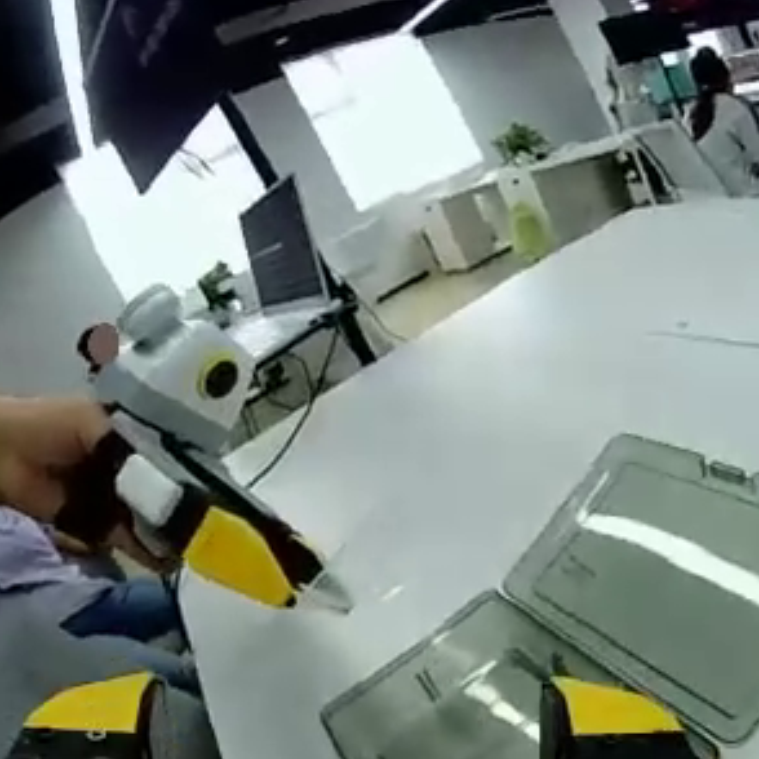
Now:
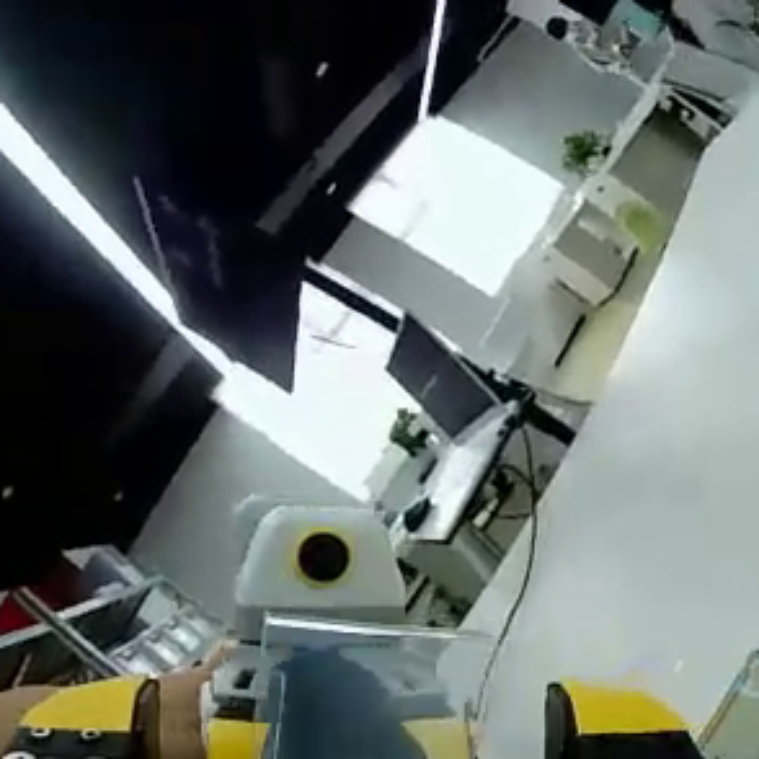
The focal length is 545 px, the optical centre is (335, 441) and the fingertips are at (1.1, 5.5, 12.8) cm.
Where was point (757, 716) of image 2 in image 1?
[475, 646]
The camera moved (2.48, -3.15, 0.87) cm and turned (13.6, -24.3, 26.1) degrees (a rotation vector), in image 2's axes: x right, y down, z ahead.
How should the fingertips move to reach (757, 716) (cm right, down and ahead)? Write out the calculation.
Match in image 1: (475, 646)
Lens distortion: too large to triangulate
Depth by eye ~ 18.3 cm
Right of the camera ~ 21.0 cm
Down from the camera ~ 13.7 cm
From the fingertips = (right, down, depth) - fingertips = (21.0, 13.7, 18.3) - (1.1, 5.5, 12.8) = (19.9, 8.2, 5.5) cm
Would the fingertips close on that exact spot? no
